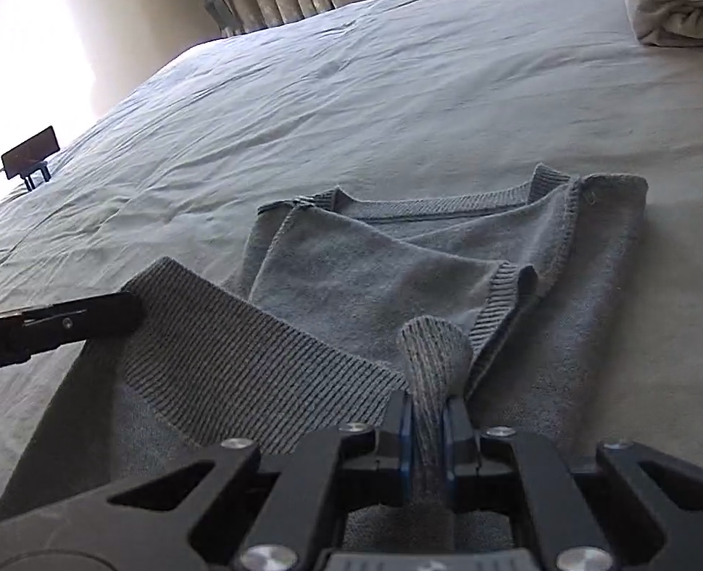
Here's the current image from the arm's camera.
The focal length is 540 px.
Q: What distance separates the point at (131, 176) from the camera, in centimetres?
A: 75.2 centimetres.
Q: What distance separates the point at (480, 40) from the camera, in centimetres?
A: 64.9 centimetres.
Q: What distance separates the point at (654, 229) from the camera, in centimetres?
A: 24.5 centimetres.
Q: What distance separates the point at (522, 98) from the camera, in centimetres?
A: 43.4 centimetres.
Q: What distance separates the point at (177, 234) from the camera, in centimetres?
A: 49.2 centimetres.
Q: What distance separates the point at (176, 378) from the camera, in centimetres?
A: 19.8 centimetres.
